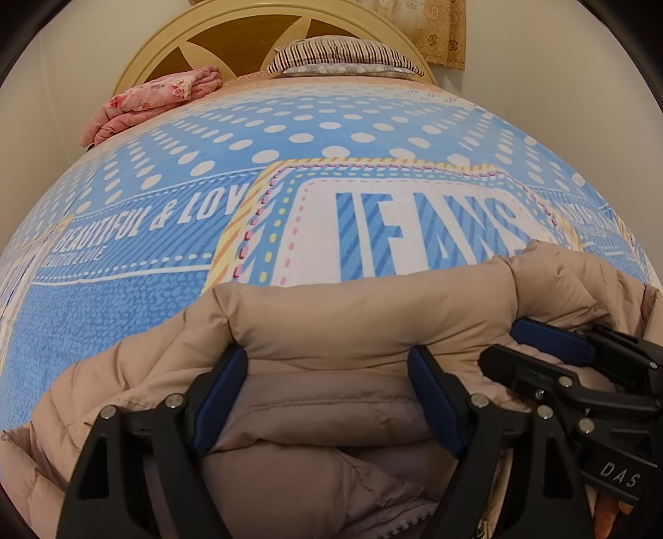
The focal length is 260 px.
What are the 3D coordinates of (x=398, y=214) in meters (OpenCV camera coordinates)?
(0.057, -0.052, 0.182)

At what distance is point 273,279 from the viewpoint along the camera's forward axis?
146 millimetres

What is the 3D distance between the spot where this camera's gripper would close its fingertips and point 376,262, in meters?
0.062

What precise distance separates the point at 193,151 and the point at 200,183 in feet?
0.377

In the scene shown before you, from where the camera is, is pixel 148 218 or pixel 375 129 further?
pixel 375 129

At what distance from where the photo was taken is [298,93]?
0.493 m

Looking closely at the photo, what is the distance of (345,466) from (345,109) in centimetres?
47.6

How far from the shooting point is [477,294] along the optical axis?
10.7cm

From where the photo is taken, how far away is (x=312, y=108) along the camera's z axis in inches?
14.83

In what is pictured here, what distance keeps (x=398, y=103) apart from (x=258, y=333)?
540mm

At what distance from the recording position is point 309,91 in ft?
1.657

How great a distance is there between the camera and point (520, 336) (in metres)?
0.110

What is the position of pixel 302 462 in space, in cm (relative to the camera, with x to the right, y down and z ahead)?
(-0.8, 6.5, 7.5)

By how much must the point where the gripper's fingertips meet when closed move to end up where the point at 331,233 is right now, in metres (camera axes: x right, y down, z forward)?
(0.006, -0.068, 0.039)

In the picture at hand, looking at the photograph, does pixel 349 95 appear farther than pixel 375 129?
Yes

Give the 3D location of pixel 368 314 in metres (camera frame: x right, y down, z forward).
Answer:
(0.019, 0.013, 0.104)

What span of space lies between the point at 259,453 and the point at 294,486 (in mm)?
18

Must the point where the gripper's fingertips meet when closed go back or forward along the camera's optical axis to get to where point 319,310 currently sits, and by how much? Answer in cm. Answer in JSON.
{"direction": "back", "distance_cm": 2.5}

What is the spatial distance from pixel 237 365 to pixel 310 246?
0.296ft

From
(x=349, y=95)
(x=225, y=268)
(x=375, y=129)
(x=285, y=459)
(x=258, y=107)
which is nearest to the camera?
(x=285, y=459)

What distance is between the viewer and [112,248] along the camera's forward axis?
0.554ft

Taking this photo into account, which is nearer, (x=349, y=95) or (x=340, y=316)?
(x=340, y=316)

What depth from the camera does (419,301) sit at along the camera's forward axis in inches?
4.16

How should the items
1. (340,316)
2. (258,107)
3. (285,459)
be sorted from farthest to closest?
(258,107), (340,316), (285,459)

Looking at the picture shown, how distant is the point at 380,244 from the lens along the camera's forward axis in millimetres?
163

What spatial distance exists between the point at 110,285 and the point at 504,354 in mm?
258

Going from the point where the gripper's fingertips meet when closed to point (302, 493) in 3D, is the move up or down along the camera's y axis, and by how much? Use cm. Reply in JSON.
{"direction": "down", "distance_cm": 3.8}
